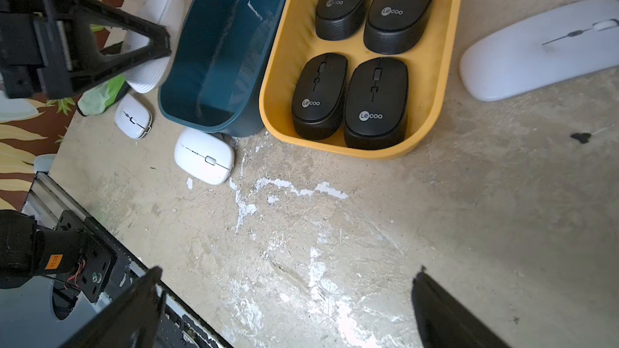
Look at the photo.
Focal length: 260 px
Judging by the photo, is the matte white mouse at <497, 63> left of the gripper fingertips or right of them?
right
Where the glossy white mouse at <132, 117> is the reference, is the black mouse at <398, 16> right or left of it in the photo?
right
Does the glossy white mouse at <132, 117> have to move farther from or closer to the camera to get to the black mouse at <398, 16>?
closer
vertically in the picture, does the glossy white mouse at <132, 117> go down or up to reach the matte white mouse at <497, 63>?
up
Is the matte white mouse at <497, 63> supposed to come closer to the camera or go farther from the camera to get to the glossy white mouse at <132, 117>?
farther
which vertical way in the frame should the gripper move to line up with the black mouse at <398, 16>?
up
